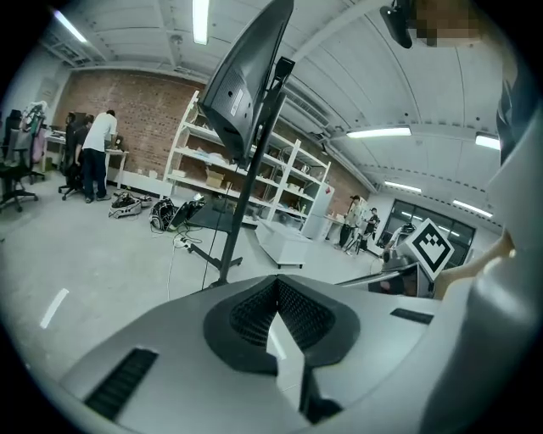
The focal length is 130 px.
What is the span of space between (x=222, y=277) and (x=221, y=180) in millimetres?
1511

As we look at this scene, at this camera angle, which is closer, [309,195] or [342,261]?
[342,261]

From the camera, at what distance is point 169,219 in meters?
1.29

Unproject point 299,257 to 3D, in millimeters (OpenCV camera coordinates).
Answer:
(337, 559, 1662)

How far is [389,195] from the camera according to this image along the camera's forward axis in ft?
14.91

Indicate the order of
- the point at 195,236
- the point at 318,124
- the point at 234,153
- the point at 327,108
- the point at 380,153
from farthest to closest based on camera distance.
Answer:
the point at 380,153, the point at 318,124, the point at 327,108, the point at 195,236, the point at 234,153

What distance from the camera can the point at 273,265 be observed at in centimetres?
156.7

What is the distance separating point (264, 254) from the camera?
1.75m

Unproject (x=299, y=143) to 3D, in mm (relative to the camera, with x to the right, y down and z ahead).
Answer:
(469, -1408, 2275)

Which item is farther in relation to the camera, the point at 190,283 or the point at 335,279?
the point at 335,279

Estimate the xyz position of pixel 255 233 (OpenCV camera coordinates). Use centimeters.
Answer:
(-34.2, 31.7, 226.1)

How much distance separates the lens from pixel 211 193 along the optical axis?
7.803ft

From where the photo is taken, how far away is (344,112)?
193.0 centimetres

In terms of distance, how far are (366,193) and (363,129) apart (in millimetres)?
4065

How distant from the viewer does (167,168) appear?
1.49 meters

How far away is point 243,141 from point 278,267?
151.7cm

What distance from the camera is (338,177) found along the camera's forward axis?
4.04 metres

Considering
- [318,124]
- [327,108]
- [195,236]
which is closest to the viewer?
[195,236]

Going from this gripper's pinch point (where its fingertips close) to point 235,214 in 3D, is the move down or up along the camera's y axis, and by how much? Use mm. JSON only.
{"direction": "up", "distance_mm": 65}

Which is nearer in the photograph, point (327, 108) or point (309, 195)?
point (327, 108)

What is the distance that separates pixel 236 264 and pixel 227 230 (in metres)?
0.82

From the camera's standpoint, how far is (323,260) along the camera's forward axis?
7.640 ft

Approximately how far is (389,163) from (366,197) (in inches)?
110.68

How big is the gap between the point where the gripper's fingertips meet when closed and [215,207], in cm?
88.6

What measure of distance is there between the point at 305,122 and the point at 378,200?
4.96 m

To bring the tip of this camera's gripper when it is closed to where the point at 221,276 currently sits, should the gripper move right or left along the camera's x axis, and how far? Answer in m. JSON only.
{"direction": "left", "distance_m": 0.404}

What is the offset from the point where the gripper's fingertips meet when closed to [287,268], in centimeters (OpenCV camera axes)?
(15.5, 64.6, 151.9)
